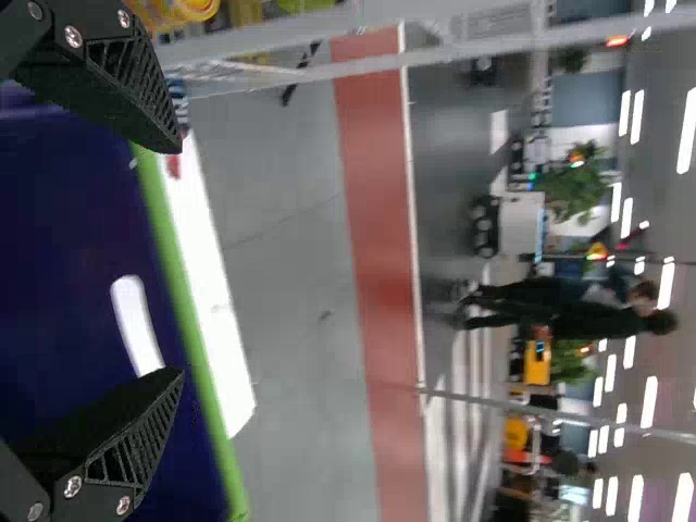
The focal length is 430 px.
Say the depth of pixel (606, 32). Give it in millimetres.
417
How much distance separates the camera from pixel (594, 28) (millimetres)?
418
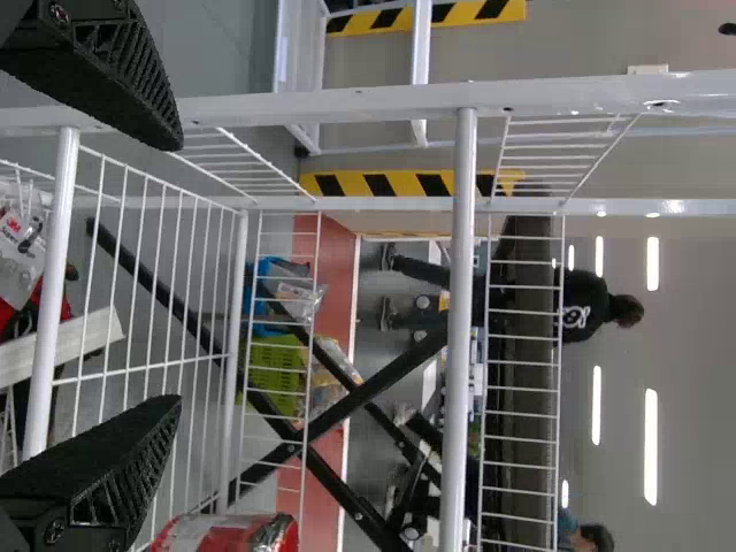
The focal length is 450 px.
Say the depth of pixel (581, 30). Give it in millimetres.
1478
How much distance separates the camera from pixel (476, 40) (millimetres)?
1562
